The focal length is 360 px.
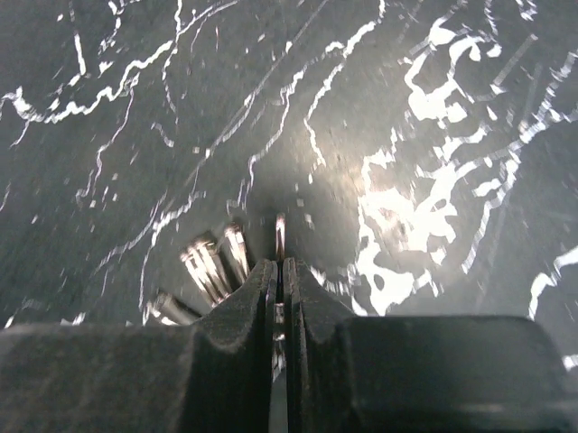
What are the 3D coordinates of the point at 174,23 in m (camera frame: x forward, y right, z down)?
(0.157, -0.051, -0.088)

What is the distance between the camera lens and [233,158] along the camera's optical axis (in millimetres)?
160

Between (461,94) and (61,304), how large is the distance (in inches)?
8.17

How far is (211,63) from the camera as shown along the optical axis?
157mm

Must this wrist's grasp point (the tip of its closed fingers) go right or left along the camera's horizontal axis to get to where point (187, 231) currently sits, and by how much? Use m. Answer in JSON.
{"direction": "left", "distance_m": 0.039}

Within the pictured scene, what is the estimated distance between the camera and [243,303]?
0.094m

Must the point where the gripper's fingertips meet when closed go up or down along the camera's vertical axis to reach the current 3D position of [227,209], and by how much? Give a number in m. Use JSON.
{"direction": "up", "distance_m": 0.021}

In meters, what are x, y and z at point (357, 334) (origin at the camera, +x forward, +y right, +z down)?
(0.038, 0.007, 0.012)

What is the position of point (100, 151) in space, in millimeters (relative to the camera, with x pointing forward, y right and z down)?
(162, -87, -32)

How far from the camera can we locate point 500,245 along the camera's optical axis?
158 mm

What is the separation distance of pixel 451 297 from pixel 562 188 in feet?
0.225

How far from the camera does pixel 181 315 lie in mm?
165

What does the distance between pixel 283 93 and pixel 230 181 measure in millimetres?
46

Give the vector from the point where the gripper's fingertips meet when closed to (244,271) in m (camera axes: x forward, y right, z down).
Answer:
(0.014, -0.013, 0.007)

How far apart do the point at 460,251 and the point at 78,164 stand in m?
0.179

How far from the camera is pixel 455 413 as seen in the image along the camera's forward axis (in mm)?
29

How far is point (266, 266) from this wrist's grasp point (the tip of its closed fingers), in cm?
1.8

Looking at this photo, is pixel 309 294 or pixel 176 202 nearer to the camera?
pixel 309 294

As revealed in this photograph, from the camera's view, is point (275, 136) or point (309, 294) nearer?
point (309, 294)

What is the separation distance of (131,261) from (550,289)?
19.2cm

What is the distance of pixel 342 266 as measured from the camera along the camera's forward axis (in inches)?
6.36

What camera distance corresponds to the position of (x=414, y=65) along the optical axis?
154mm

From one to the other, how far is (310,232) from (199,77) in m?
0.085

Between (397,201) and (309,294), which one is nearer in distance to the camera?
(309,294)

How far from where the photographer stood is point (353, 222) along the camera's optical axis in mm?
160
